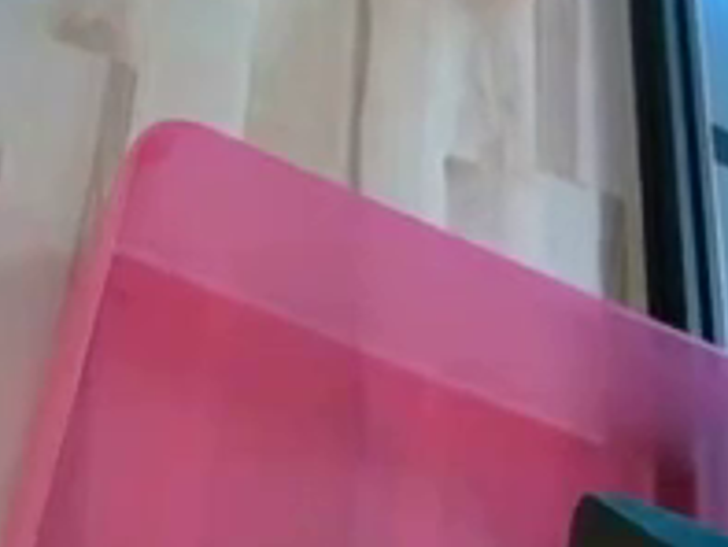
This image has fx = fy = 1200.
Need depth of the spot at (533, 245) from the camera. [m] 0.519
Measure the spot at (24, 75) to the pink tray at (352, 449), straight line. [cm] 17.5
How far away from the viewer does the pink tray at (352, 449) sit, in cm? 43.0
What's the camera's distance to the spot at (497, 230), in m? 0.512
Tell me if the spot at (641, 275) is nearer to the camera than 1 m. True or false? True.
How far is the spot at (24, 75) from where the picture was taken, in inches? 16.7
